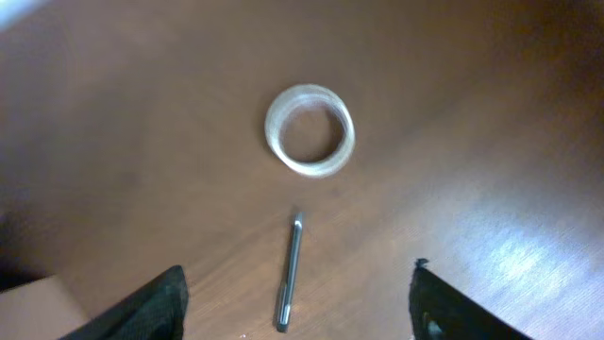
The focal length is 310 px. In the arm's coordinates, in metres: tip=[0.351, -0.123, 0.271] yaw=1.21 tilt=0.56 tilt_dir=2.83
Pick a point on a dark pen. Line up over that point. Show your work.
Dark pen: pixel (286, 294)
Going straight down, the gripper lands at: (306, 227)
Offset right in the picture ≈ -0.024 m
Offset up in the picture ≈ -0.078 m
Picture right, in the arm's axes = (cos(yaw), sin(yaw)) = (cos(1.21), sin(1.21)) = (0.353, 0.936)
Picture up, in the arm's axes = (-sin(yaw), cos(yaw)) = (-0.936, 0.353)
Move = offset right × picture right + offset up × picture up = -0.024 × (0.353, 0.936) + (-0.078) × (-0.936, 0.353) = (0.065, -0.050) m
Goal = tip + move = (0.351, -0.123) + (0.065, -0.050) = (0.416, -0.173) m
Distance to move = √(0.065² + (-0.050)²) = 0.082 m
Already lined up (within 0.02 m)? 0.082 ≥ 0.02, so no
